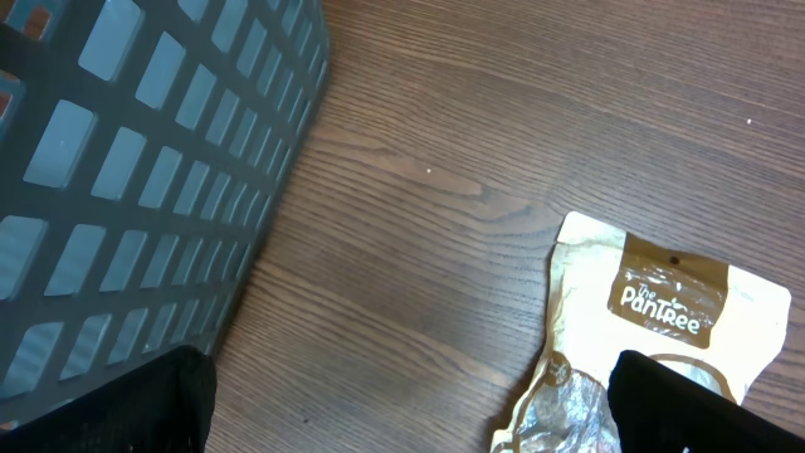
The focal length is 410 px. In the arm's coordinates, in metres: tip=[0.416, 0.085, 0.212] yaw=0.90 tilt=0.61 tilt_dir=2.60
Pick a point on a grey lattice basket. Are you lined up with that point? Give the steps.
Grey lattice basket: at (160, 89)
Spot straight below the gripper: (428, 313)
Gap right in the image ≈ -0.095 m
Gap up in the image ≈ 0.092 m
Image right, in the arm's axes = (cos(yaw), sin(yaw)) = (cos(0.90), sin(0.90)) = (0.622, 0.783)
Image up, in the arm's axes = (-sin(yaw), cos(yaw)) = (-0.783, 0.622)
Move = gap right · image right + gap up · image up = -0.095 · (0.622, 0.783) + 0.092 · (-0.783, 0.622) = (-0.131, -0.017) m
Target = tip + move = (0.416, 0.085) + (-0.131, -0.017) = (0.285, 0.068) m
Length of the move = √((-0.131)² + (-0.017)²) = 0.132 m
Lined up (within 0.02 m)? 0.132 ≥ 0.02, so no
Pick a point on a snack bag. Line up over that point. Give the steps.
Snack bag: at (649, 300)
Spot straight below the gripper: (428, 313)
Gap right in the image ≈ 0.150 m
Gap up in the image ≈ 0.012 m
Image right, in the arm's axes = (cos(yaw), sin(yaw)) = (cos(0.90), sin(0.90)) = (0.622, 0.783)
Image up, in the arm's axes = (-sin(yaw), cos(yaw)) = (-0.783, 0.622)
Move = gap right · image right + gap up · image up = 0.150 · (0.622, 0.783) + 0.012 · (-0.783, 0.622) = (0.084, 0.125) m
Target = tip + move = (0.416, 0.085) + (0.084, 0.125) = (0.500, 0.210) m
Length of the move = √(0.084² + 0.125²) = 0.151 m
Lined up already (within 0.02 m)? 0.151 ≥ 0.02, so no
